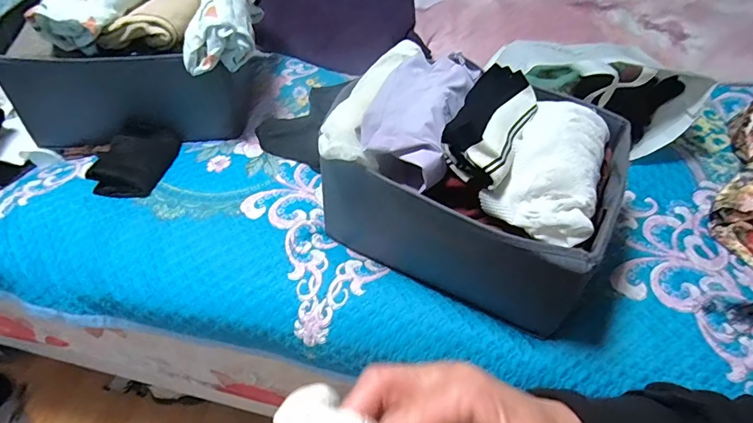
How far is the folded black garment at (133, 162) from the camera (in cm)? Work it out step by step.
Edges: (158, 127), (105, 196)
Physical size ≈ 15.1 cm
Apparent size = √((158 - 105)² + (196 - 127)²) = 87 px
Focal length ≈ 440 px
Depth = focal length · physical size / apparent size = 440 · 15.1 / 87 = 76.4 cm
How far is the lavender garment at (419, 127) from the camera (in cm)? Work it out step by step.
Edges: (455, 53), (408, 186)
Physical size ≈ 18.5 cm
Apparent size = √((455 - 408)² + (186 - 53)²) = 141 px
Depth = focal length · physical size / apparent size = 440 · 18.5 / 141 = 57.7 cm
